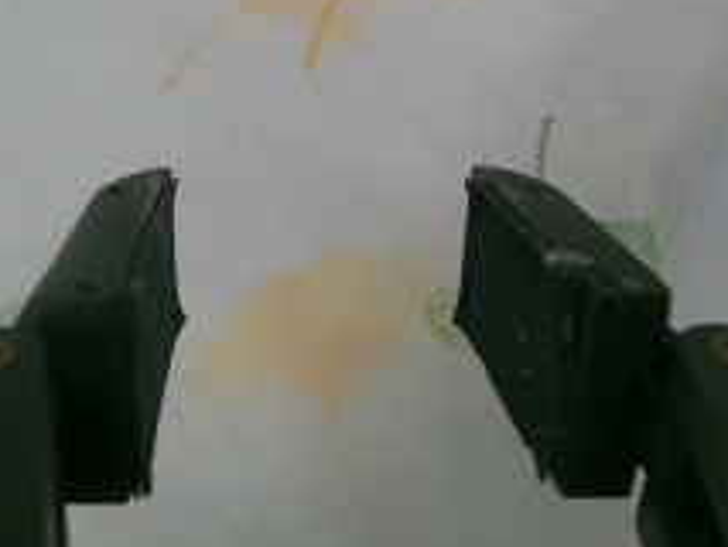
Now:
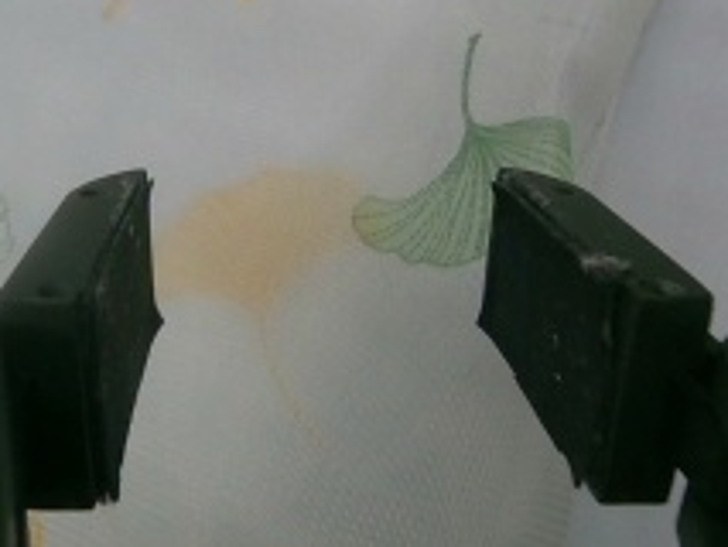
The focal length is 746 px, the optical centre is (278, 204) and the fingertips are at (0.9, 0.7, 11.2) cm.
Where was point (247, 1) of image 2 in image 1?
[311, 75]
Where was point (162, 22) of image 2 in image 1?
[223, 95]
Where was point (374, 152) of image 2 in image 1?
[446, 240]
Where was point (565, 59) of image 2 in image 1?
[646, 146]
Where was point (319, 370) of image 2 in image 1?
[395, 469]
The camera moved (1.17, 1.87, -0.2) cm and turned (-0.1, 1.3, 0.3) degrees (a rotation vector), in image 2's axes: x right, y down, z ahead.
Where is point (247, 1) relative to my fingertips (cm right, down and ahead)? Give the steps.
Same point in image 1: (311, 75)
Lens distortion: small
Without the rotation = (311, 75) rotated by (0.1, -1.3, -0.3) degrees = (293, 74)
Disparity in y = 74 - 1 = 73 px
Pixels from centre = 74 - 204 = -130 px
Depth = (focal length × move down - pixels from centre × move ahead) / disparity = (746 × 1.87 - (-130) × (-0.2)) / 73 = (1395.02 - 26) / 73 = 1369.02 / 73 = 18.8 cm
Right of the camera = (x - centre x) × depth / focal length = (247 - 278) × 18.8 / 746 = -0.8 cm
Down from the camera = (y - centre y) × depth / focal length = (1 - 204) × 18.8 / 746 = -5.1 cm
From the fingertips = (right, down, depth) - fingertips = (-0.8, -5.1, 18.8) - (0.9, 0.7, 11.2) = (-1.7, -5.8, 7.6) cm
Would the fingertips close on that exact spot? no
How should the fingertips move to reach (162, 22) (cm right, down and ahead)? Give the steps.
Same point in image 1: (223, 95)
Lens distortion: small
Without the rotation = (223, 95) rotated by (0.1, -1.3, -0.3) degrees = (205, 94)
Disparity in y = 94 - 22 = 72 px
Pixels from centre = 94 - 204 = -110 px
Depth = (focal length × move down - pixels from centre × move ahead) / disparity = (746 × 1.87 - (-110) × (-0.2)) / 72 = (1395.02 - 22) / 72 = 1373.02 / 72 = 19.1 cm
Right of the camera = (x - centre x) × depth / focal length = (162 - 278) × 19.1 / 746 = -3.0 cm
Down from the camera = (y - centre y) × depth / focal length = (22 - 204) × 19.1 / 746 = -4.7 cm
From the fingertips = (right, down, depth) - fingertips = (-3.0, -4.7, 19.1) - (0.9, 0.7, 11.2) = (-3.9, -5.4, 7.9) cm
Would the fingertips close on that exact spot? no
